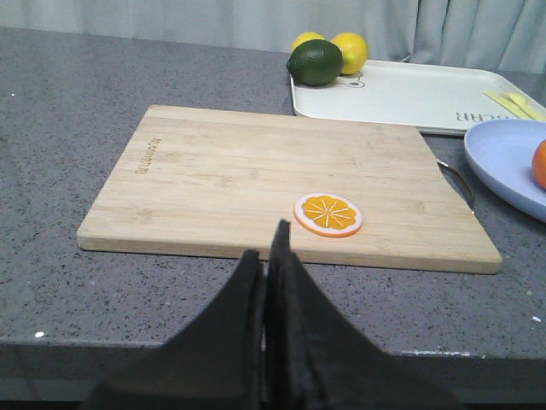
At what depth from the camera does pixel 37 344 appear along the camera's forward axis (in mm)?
255

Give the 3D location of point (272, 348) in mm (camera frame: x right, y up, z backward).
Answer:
(0, -40, -102)

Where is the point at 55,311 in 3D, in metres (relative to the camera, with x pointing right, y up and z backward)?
(-0.141, -0.081, -0.273)

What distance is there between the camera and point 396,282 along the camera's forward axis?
0.32 metres

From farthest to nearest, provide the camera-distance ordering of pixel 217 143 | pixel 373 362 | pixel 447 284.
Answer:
1. pixel 217 143
2. pixel 447 284
3. pixel 373 362

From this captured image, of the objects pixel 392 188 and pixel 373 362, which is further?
pixel 392 188

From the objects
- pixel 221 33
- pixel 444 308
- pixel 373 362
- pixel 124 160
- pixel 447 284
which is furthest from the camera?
pixel 221 33

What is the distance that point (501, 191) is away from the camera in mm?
413

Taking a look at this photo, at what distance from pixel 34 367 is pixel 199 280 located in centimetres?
11.3

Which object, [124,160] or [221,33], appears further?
[221,33]

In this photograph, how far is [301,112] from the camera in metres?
0.54

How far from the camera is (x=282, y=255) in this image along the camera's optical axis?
114 millimetres

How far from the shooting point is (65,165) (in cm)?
41.5

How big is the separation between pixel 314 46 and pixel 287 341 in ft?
1.94

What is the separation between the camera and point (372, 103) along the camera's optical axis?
0.62m

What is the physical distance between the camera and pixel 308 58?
617 mm

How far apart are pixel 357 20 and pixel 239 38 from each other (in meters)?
0.22

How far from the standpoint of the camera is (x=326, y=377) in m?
0.06

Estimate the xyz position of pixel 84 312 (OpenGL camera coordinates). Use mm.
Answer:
(-123, -82, -274)

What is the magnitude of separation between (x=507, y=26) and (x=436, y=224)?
0.61 metres

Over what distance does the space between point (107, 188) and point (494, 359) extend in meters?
0.32

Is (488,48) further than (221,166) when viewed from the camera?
Yes

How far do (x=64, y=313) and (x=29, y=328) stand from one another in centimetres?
2.1
